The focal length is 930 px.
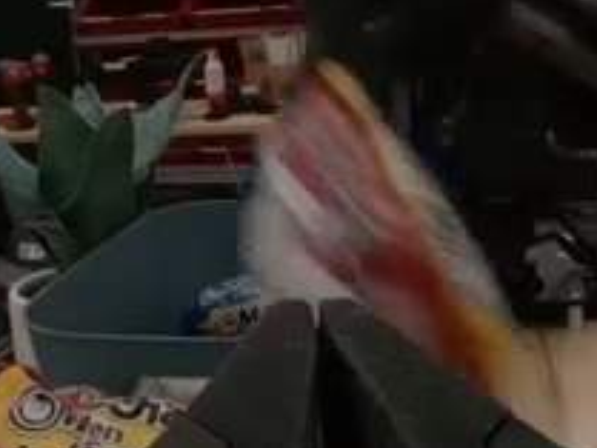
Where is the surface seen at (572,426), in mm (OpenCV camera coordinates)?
(162, 120, 566)

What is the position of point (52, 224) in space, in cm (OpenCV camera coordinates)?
(-16.9, 0.0, 62.6)

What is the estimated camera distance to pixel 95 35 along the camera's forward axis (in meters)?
3.201

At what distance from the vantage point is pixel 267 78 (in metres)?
2.487

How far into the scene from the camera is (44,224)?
631 millimetres

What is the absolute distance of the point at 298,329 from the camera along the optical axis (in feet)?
0.306

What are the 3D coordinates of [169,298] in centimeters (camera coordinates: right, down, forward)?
(-8.2, 4.6, 57.9)

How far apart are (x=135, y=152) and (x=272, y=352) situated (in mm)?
536

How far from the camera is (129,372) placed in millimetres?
424

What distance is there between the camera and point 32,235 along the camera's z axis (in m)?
0.687

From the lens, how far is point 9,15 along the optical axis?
12.192 feet

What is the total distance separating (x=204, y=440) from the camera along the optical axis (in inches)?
2.75

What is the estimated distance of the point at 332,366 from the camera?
0.089m
